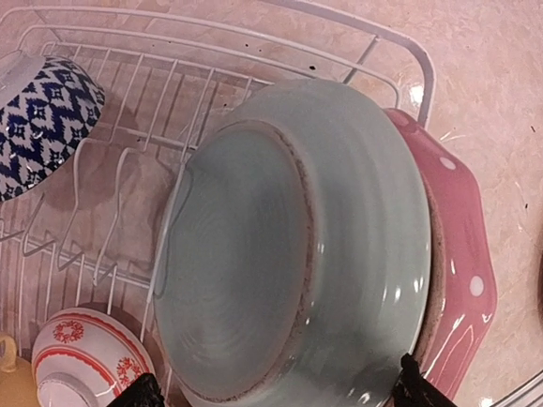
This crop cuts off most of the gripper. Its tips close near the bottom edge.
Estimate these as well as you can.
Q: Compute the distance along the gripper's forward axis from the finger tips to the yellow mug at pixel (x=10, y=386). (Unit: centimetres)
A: 5.6
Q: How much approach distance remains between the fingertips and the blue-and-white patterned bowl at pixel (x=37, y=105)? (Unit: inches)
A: 3.7
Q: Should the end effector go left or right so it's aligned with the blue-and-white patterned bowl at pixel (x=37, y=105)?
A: left
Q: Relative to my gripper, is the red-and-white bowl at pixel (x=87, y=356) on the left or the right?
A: left
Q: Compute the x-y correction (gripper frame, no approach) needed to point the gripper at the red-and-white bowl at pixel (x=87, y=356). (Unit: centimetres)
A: left: 13.3 and down: 8.4
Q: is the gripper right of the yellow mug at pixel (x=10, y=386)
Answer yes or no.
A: yes
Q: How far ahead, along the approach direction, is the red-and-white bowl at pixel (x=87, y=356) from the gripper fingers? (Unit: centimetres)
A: 7.6
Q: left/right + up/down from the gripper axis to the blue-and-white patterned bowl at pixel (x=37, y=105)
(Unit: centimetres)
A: left: 12.9 and up: 8.4
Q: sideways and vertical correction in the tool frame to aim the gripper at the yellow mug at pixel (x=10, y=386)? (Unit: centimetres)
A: left: 22.5 and down: 12.3
